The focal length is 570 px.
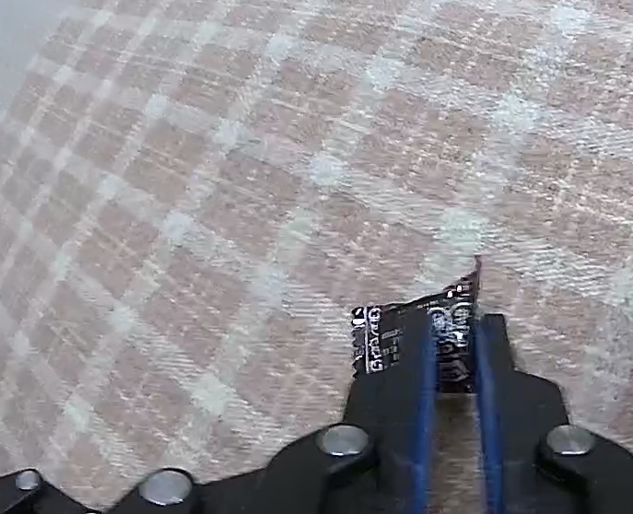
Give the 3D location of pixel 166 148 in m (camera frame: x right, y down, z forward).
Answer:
(-0.060, -0.040, 0.215)

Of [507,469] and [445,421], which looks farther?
[445,421]

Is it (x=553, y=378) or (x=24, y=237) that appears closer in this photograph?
(x=553, y=378)

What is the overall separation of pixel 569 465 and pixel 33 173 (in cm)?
27.0

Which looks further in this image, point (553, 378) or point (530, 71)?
point (530, 71)

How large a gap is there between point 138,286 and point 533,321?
134 mm

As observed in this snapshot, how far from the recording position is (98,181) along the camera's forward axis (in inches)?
9.05

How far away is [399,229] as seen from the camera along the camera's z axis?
0.156 meters

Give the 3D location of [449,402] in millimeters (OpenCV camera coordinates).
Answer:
(32, 37, 136)

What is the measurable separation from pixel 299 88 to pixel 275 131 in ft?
0.057

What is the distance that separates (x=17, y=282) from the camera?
0.237 meters

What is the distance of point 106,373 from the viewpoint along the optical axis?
191mm

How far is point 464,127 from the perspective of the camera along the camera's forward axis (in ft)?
0.514

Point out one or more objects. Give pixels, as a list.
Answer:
- small black snack packet [393,342]

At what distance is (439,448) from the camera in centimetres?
13.3

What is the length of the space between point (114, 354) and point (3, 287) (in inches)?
3.68

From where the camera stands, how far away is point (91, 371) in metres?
0.195

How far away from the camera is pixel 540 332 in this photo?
129 mm
